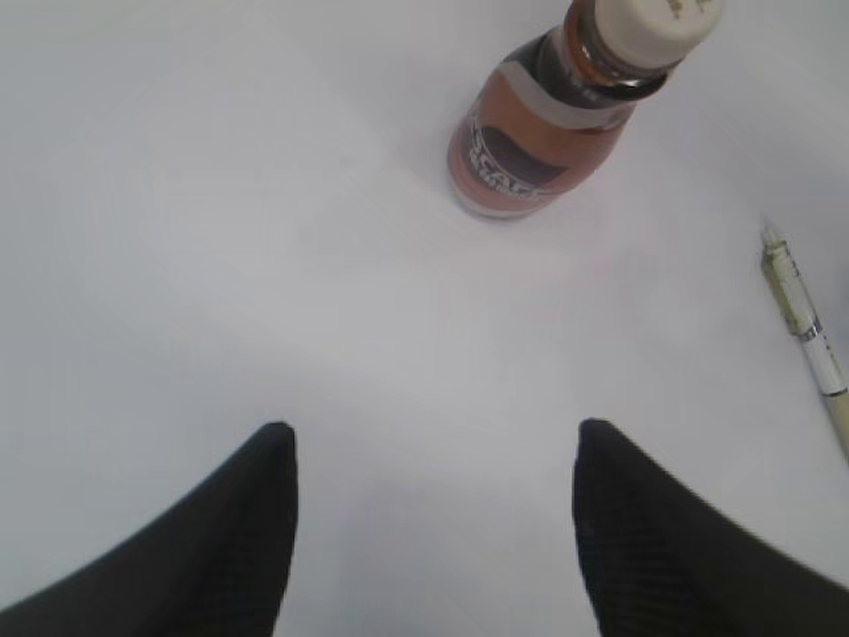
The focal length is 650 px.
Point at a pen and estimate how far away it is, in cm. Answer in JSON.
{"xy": [809, 339], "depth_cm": 34.6}
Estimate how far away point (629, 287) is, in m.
0.332
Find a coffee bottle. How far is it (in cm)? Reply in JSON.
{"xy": [557, 126], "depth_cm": 22.2}
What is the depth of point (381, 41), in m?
0.321
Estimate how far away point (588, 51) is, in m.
0.190
